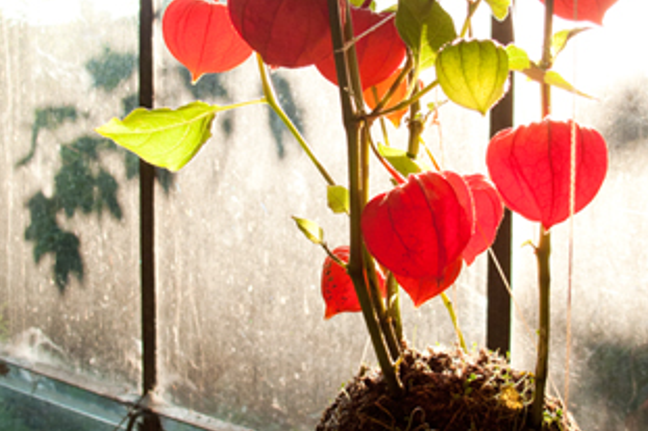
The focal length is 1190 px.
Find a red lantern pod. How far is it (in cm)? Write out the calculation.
Location: (421, 232)
Edge pixels: (411, 296), (434, 173)
Size in pixels = sqrt((434 - 411)^2 + (296 - 173)^2) = 125 px
Real size ≈ 5.0 cm
Distance = focal length * real size / size in pixels = 1190 * 5.0 / 125 = 47.6 cm
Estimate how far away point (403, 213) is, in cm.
47.3
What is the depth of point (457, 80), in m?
0.465
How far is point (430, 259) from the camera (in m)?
0.476
